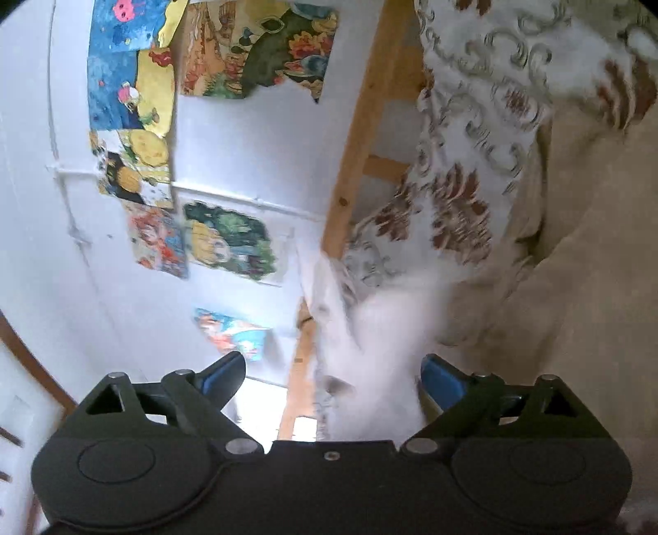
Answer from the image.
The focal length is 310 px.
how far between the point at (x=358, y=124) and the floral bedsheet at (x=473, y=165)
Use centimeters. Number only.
31.9
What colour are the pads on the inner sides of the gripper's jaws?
Blue
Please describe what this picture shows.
A dark gripper with two jaws is in front of patterned and plain fabric beside a wooden frame, with colourful pictures attached to a white wall.
